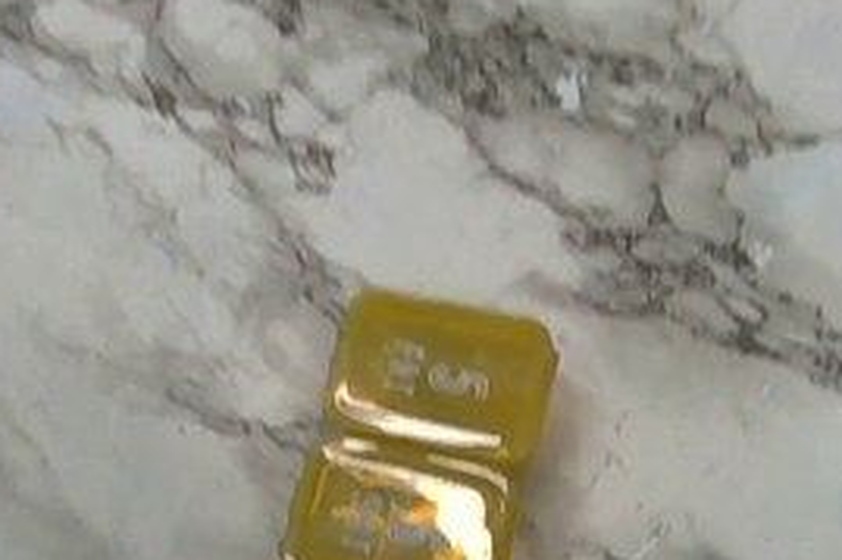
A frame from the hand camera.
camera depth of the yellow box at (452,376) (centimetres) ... 23
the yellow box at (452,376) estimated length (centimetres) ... 4
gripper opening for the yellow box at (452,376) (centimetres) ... 3
